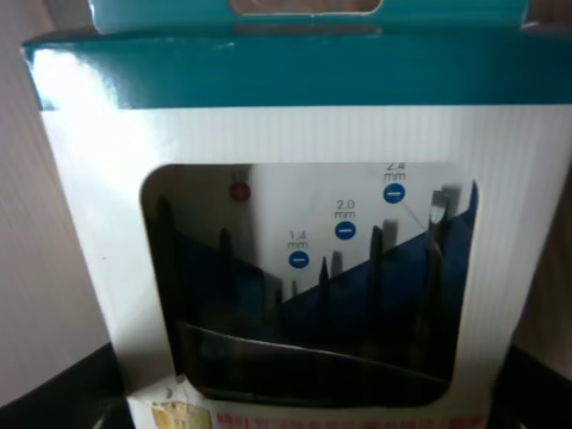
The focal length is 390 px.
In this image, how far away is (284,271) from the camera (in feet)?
0.253

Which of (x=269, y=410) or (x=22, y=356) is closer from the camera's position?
(x=269, y=410)

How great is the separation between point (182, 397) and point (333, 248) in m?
0.041

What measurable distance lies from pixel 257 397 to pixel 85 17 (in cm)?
14.2

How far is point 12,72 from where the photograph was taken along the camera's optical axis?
0.151m

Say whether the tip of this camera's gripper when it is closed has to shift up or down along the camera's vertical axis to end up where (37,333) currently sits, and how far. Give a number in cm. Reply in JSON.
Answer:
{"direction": "down", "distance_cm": 2.0}

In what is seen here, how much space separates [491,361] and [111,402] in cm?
7.0

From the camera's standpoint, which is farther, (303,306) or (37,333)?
(37,333)

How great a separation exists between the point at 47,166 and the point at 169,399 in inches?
4.89

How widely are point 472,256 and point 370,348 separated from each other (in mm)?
28

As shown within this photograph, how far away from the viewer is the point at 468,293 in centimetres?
6.4

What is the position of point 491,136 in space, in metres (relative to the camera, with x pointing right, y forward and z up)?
(0.030, 0.054, 0.011)

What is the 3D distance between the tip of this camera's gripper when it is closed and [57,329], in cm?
13.9

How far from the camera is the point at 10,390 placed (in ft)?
0.638

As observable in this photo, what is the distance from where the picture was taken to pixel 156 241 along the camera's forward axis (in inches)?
2.66

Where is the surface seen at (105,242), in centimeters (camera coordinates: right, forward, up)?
(-3.0, 6.6, -0.5)

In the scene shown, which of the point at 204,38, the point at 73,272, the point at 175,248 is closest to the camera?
the point at 204,38

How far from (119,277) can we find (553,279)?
5.79 inches

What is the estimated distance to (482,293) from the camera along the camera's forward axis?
0.064m

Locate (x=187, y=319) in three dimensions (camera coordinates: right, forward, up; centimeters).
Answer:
(-1.9, 7.7, -2.1)

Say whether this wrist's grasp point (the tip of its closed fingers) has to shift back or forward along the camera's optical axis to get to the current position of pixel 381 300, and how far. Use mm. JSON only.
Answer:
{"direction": "back", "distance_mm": 19}

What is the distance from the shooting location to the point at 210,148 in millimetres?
58

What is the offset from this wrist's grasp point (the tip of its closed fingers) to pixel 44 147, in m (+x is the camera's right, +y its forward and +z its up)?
(-0.100, 0.063, 0.061)

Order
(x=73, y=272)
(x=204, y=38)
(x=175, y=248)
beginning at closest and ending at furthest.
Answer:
(x=204, y=38), (x=175, y=248), (x=73, y=272)

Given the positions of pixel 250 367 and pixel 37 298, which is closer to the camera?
pixel 250 367

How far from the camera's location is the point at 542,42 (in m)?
0.048

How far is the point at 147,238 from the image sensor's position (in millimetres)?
65
